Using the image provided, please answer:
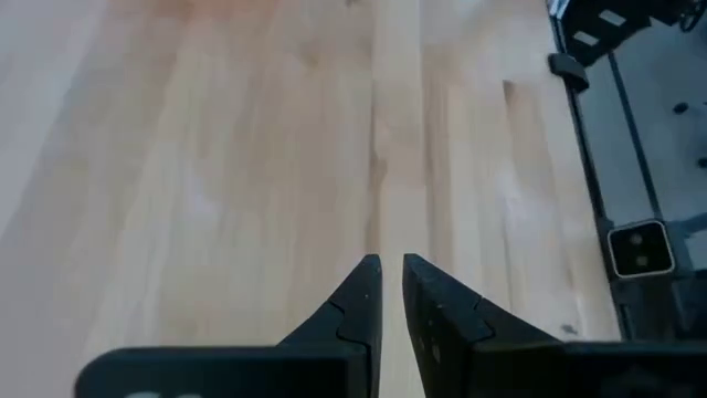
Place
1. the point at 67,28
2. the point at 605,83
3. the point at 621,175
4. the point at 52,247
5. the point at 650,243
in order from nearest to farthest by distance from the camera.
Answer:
the point at 52,247 < the point at 67,28 < the point at 650,243 < the point at 621,175 < the point at 605,83

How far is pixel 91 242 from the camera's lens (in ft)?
0.583

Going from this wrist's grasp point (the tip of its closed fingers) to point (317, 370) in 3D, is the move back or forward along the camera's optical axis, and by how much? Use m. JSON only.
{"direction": "back", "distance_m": 0.074}

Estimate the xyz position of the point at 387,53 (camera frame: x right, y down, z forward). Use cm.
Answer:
(2.6, -12.8, 30.5)

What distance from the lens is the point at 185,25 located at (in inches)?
9.53

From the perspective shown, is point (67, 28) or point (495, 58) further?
point (495, 58)

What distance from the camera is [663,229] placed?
0.279 m

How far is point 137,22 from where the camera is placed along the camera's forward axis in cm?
23.0

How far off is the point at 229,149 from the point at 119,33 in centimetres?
10.1

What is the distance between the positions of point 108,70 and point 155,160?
2.57 inches

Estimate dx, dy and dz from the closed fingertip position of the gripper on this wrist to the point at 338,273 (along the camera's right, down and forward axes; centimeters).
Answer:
(-2.1, 2.4, 11.0)

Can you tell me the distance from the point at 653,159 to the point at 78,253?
100.10 inches

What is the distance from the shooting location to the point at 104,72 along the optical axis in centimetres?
21.0

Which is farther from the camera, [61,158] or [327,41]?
[327,41]

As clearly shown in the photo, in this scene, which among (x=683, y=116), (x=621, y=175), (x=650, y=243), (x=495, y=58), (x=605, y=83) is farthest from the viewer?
(x=683, y=116)

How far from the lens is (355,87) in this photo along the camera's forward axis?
278 mm

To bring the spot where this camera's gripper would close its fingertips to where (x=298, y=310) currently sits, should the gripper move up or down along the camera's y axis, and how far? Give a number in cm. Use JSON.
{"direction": "down", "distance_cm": 4.2}

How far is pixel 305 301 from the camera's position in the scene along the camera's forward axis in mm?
206

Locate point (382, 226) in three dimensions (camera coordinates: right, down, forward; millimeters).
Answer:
(18, 16, 243)

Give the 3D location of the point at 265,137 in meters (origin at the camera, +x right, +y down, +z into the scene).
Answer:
(-0.059, -0.043, 0.234)

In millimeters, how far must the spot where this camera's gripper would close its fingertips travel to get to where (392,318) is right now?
124

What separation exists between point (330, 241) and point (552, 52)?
360 mm

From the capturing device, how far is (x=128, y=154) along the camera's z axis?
199 mm

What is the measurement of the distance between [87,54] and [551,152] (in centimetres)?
37.1

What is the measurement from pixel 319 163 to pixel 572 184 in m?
0.245

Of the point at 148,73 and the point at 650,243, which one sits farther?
the point at 650,243

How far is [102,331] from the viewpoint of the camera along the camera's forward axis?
0.548 ft
